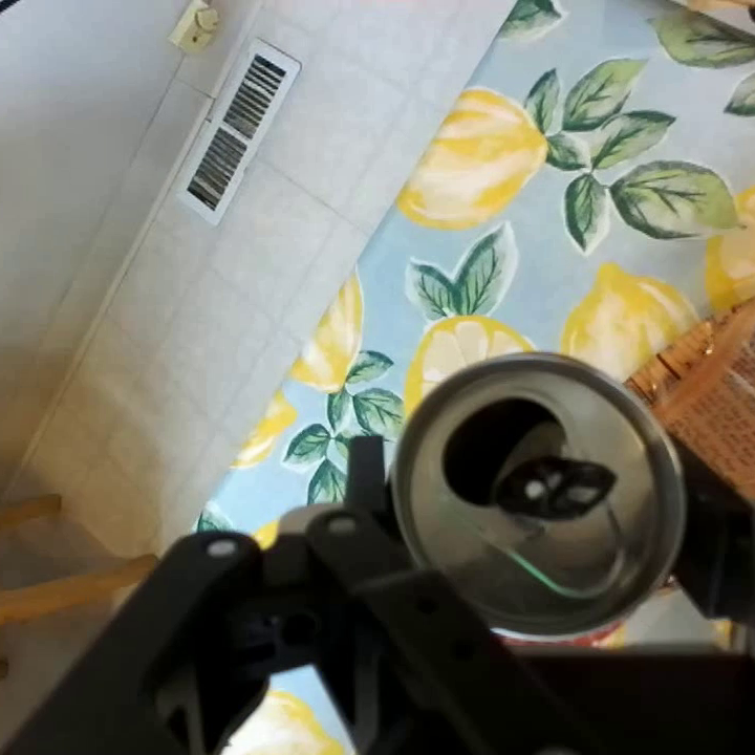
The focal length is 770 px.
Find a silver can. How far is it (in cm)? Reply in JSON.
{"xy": [527, 415], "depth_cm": 14.6}
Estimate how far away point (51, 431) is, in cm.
162.9
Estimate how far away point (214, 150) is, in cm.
144.0
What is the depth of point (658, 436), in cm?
13.9
